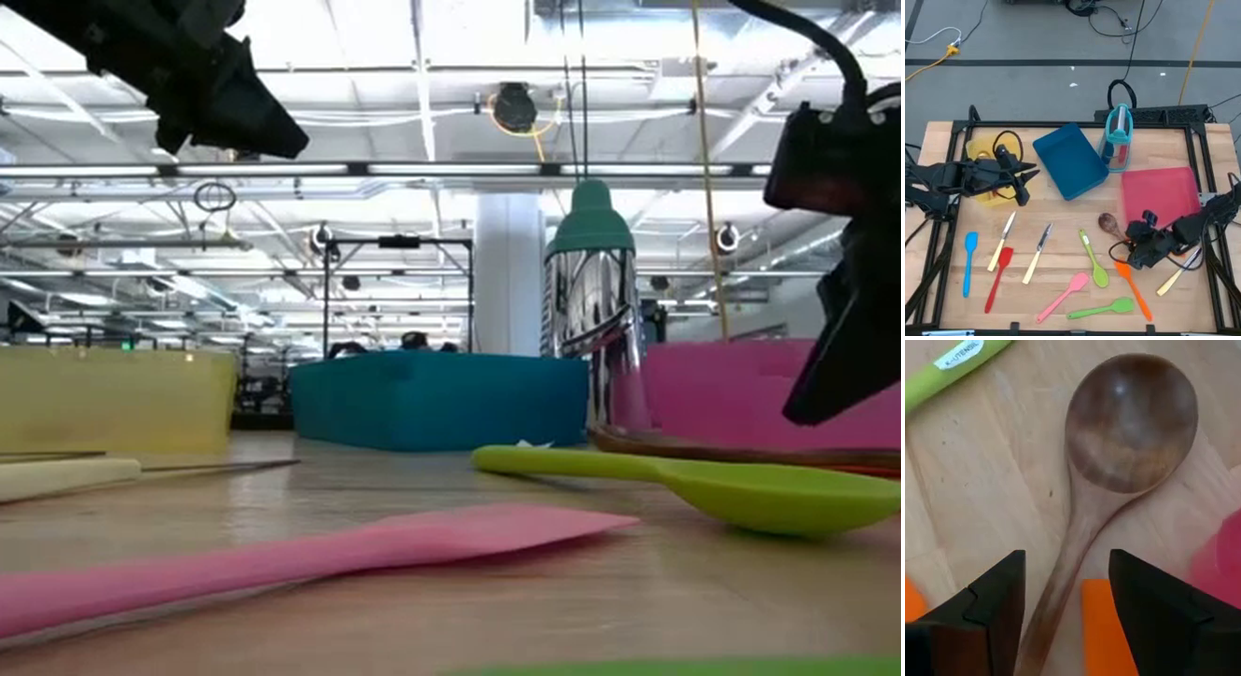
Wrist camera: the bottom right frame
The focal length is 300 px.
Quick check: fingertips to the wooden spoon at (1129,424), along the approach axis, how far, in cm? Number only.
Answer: 5
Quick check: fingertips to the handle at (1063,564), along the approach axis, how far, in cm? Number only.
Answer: 2
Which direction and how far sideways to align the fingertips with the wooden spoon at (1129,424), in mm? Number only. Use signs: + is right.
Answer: +32
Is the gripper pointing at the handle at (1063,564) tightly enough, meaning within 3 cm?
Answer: Yes
